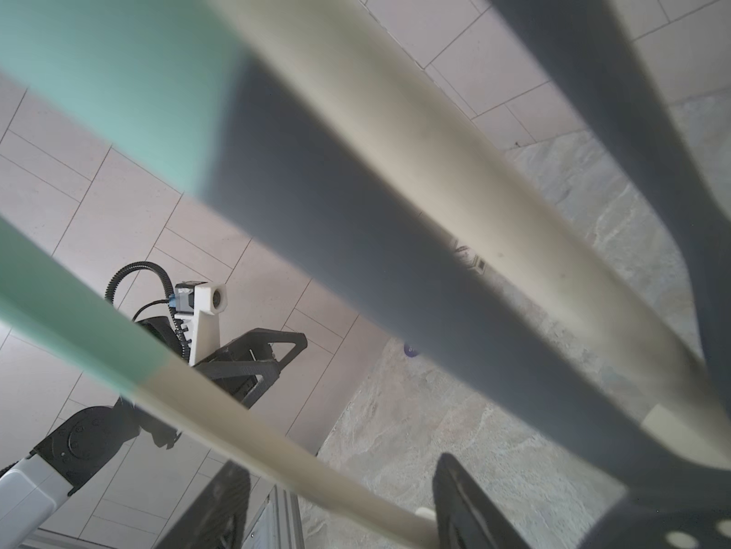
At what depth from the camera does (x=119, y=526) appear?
0.546 m

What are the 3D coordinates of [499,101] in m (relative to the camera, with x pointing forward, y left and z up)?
(0.526, -0.210, 0.255)

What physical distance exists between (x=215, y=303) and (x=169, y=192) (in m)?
0.280

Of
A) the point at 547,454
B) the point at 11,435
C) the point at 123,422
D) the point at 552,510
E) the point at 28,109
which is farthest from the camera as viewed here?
the point at 11,435

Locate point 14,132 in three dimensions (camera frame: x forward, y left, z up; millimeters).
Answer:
(433, 535, 203)

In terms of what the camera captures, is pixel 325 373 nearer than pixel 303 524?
No

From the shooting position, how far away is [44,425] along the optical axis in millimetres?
488

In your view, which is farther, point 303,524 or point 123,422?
point 303,524

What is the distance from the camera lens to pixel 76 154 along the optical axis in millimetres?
461

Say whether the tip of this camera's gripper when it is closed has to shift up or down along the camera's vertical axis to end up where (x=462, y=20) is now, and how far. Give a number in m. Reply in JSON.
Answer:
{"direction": "up", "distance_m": 0.372}

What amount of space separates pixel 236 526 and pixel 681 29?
1.564 ft

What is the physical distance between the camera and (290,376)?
2.052ft

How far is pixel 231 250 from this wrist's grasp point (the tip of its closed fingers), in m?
0.529

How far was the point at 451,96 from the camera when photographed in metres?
0.578

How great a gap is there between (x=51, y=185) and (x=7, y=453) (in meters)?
0.449

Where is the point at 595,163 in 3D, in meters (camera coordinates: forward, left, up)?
(0.416, -0.282, 0.127)

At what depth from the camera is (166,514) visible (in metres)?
0.574

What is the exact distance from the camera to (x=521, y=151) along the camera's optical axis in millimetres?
555

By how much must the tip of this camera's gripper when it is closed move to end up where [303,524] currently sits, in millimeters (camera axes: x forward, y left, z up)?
(420, 103, -353)

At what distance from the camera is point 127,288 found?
19.95 inches

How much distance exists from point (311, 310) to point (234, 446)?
0.551 m

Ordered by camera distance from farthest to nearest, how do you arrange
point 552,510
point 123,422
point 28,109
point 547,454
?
point 28,109 → point 123,422 → point 547,454 → point 552,510

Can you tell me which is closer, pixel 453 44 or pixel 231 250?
pixel 453 44

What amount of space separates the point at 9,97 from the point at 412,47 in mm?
622

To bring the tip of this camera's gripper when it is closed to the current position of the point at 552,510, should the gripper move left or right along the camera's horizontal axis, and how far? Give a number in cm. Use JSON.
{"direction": "right", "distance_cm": 15.9}

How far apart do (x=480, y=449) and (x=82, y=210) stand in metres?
0.665

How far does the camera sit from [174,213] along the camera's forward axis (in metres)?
0.515
